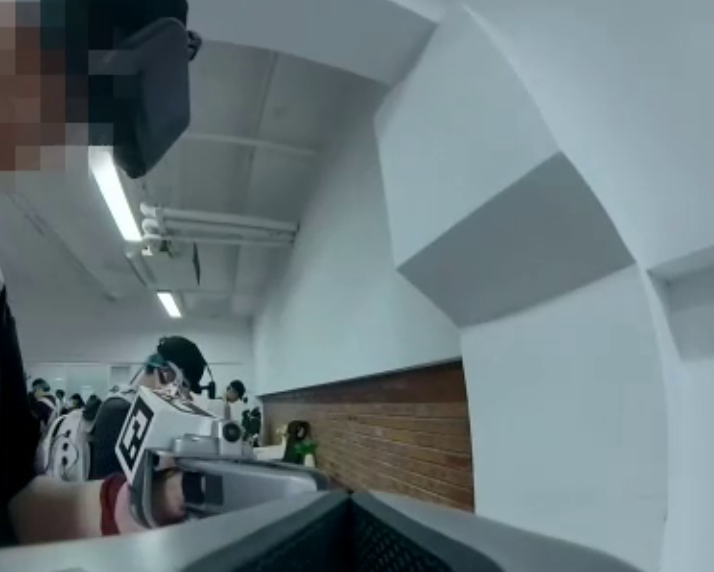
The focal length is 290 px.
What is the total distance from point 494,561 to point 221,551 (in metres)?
0.067

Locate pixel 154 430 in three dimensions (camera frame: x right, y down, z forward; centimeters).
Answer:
(-16.4, 10.7, 18.4)

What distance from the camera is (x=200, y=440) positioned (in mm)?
197

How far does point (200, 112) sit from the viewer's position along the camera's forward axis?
1.602m

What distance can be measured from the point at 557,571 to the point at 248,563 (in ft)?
0.238

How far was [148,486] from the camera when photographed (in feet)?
0.529

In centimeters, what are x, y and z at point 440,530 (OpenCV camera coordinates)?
(2.4, 6.7, 6.0)

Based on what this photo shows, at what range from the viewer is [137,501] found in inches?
6.23

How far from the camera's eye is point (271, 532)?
2.27 inches

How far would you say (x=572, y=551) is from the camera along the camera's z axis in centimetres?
4.1

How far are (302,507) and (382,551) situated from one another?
1.16 inches

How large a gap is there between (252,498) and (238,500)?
1.2 cm

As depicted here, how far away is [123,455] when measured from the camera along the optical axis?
0.627ft

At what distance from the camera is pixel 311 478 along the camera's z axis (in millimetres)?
154

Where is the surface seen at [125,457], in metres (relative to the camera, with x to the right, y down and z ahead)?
(-0.211, 0.141, 0.187)

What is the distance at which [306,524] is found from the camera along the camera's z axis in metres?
0.064

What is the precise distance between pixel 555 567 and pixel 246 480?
0.181 m

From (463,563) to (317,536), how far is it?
4.5 cm
